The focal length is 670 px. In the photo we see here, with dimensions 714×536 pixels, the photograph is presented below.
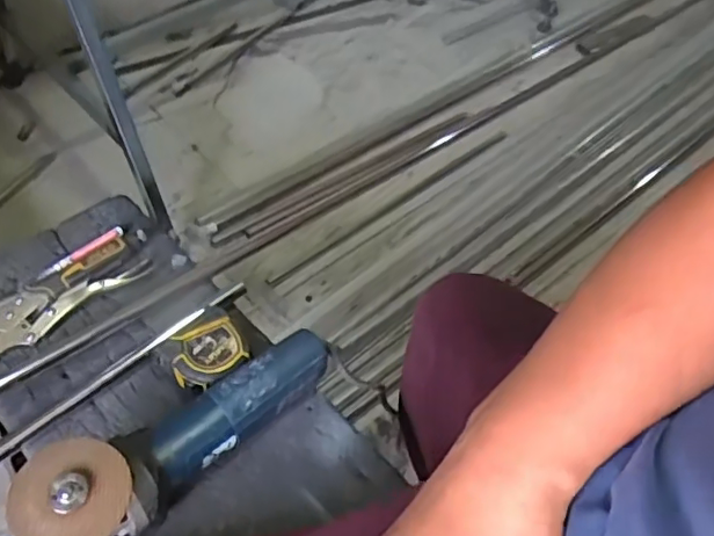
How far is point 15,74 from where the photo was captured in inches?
54.12

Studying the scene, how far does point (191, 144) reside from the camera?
1365 millimetres

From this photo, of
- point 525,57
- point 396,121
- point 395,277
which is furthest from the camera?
point 525,57

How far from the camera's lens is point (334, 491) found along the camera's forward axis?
2.039 ft

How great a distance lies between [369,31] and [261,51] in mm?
287

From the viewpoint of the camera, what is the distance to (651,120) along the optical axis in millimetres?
1472

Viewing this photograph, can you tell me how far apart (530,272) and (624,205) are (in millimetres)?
258

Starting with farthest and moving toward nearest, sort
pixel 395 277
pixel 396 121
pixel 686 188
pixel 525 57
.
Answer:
pixel 525 57 > pixel 396 121 > pixel 395 277 > pixel 686 188

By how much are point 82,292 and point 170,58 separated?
2.913ft

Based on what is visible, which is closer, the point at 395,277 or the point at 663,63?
the point at 395,277

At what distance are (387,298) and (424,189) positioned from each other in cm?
28.4

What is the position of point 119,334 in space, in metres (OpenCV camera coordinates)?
(-0.247, 0.070, 0.690)

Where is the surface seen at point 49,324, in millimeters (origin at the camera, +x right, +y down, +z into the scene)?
(-312, 57, 669)

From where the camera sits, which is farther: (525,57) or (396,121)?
(525,57)

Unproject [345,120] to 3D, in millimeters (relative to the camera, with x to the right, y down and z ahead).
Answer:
(-26, -338, 1520)

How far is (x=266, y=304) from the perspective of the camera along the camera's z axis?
1204mm

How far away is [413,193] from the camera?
137.0cm

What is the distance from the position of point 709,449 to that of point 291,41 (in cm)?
146.0

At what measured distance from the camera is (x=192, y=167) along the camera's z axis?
1.354 metres

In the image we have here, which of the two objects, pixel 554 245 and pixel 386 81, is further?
pixel 386 81

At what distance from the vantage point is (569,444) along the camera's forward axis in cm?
29.1

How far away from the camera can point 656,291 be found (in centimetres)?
29.9

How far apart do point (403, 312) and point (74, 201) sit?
66.9 cm
